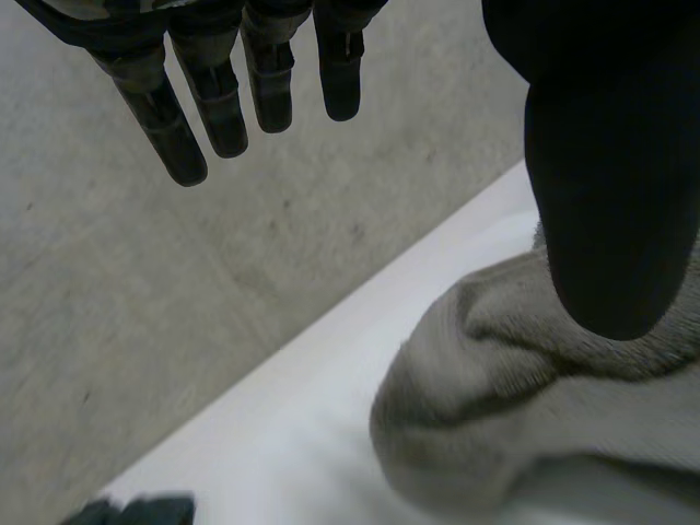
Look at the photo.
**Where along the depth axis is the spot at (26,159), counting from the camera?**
The spot at (26,159) sits about 49.0 centimeters away.

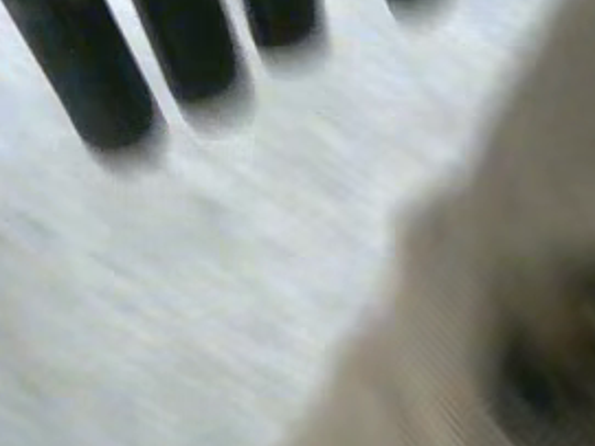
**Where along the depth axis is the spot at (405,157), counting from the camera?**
The spot at (405,157) sits about 80.5 centimeters away.

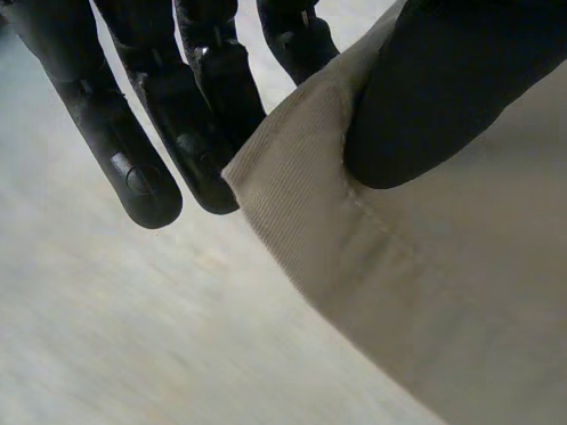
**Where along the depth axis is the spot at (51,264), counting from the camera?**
The spot at (51,264) sits about 75.0 centimeters away.

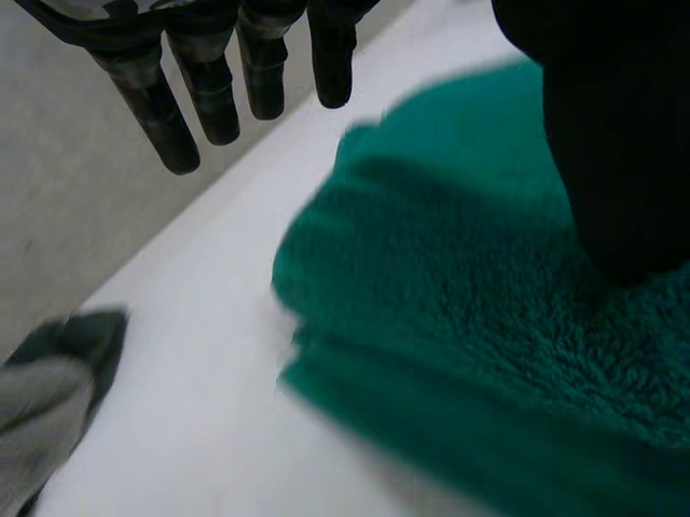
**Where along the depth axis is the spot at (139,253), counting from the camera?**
The spot at (139,253) sits about 60.8 centimeters away.

